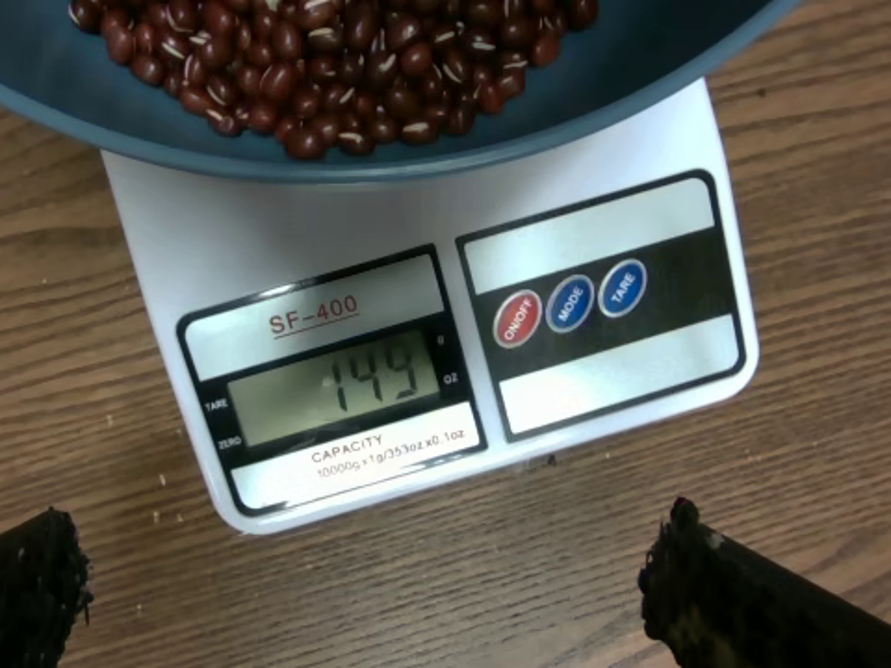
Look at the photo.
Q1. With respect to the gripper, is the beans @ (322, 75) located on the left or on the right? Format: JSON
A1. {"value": "left"}

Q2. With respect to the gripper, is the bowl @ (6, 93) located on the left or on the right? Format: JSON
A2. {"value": "left"}

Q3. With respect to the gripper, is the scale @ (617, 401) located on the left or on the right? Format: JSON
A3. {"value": "right"}

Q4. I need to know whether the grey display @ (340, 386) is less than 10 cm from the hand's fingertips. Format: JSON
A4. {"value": true}

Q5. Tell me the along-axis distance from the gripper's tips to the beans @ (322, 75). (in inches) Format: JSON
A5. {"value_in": 2.4}

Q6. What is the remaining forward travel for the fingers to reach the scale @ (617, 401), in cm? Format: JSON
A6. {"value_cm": 6.7}

